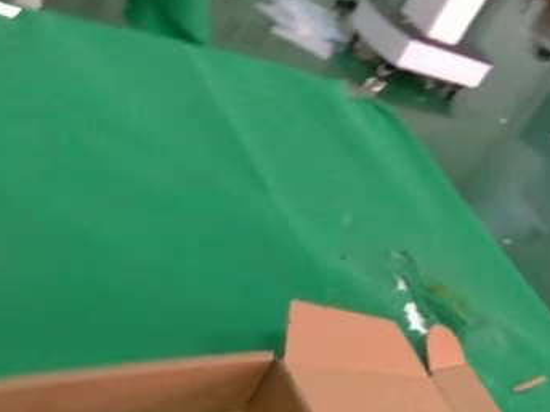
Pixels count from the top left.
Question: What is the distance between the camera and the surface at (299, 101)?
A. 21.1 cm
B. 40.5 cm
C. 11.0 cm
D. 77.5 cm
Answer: D

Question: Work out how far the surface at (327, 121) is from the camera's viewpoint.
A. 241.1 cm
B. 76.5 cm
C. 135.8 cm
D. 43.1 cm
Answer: B

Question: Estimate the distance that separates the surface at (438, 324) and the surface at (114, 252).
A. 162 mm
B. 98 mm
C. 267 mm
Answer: C

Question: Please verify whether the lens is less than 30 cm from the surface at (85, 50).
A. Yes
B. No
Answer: B

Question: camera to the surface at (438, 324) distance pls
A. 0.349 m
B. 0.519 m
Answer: B

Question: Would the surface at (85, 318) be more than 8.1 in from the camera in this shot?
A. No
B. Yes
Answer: B

